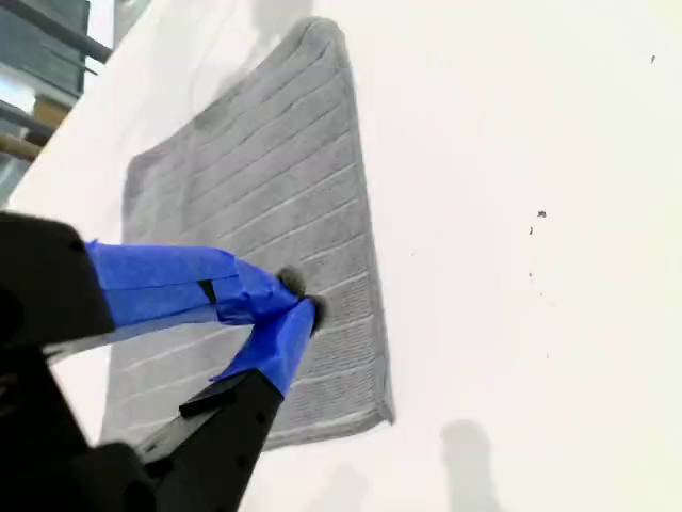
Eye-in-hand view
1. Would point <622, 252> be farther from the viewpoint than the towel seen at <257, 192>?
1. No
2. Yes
1. No
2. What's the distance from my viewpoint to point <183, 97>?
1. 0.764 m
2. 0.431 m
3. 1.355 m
2. 0.431 m
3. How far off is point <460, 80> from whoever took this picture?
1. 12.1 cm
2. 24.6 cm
2. 24.6 cm
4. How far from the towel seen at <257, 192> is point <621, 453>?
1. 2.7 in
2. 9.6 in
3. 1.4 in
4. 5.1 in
2. 9.6 in
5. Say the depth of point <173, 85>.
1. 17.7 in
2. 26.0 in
1. 17.7 in
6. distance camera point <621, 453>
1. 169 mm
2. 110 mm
1. 169 mm
